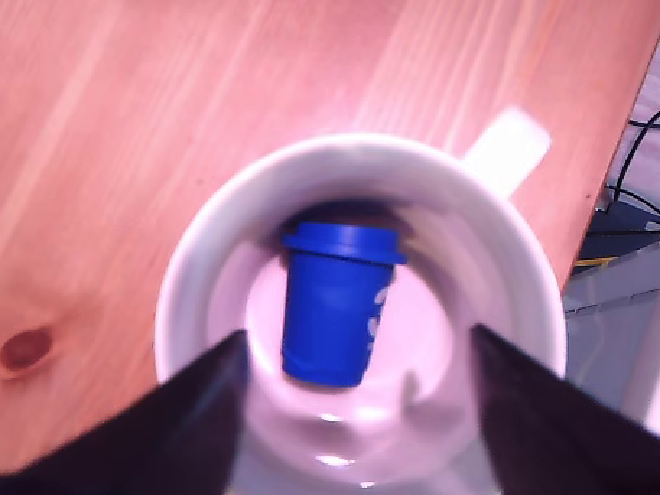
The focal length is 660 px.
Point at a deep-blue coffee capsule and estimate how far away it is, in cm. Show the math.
Location: (334, 302)
Edge pixels: (332, 388), (345, 225)
Span in pixels = √((345 - 332)² + (388 - 225)²) = 164 px
Real span ≈ 4.6 cm
Depth = focal length × real span / span in pixels = 660 × 4.6 / 164 = 18.5 cm
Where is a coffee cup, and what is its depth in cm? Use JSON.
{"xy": [202, 270], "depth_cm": 14.1}
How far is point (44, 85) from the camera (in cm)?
22.3
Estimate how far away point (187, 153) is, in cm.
22.1
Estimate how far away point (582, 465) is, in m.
0.082
